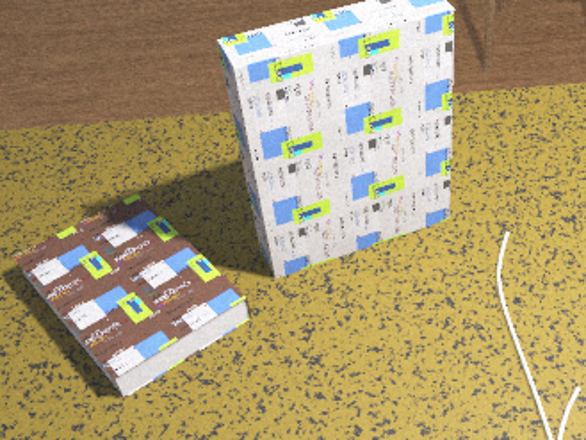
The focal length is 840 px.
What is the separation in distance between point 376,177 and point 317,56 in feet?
0.535

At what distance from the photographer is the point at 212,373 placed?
828 mm

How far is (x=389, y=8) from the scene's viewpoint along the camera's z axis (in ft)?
2.580

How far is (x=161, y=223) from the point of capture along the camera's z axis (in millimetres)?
950

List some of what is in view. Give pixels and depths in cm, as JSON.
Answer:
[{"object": "book", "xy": [132, 293], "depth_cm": 87.6}, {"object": "box", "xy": [344, 125], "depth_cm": 81.6}]

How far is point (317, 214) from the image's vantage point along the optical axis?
87.5 centimetres

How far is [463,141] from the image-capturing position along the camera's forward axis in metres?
1.051

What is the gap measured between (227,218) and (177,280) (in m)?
0.136

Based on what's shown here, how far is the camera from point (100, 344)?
0.830 meters

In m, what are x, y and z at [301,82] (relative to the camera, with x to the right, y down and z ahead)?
(0.009, -0.122, 0.770)

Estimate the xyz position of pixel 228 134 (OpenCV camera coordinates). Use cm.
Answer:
(-8.1, -10.9, 111.3)

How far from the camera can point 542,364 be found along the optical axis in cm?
78.5

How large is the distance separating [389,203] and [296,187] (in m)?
0.116

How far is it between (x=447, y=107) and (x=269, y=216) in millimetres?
210

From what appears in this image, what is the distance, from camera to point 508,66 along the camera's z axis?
109.72 inches
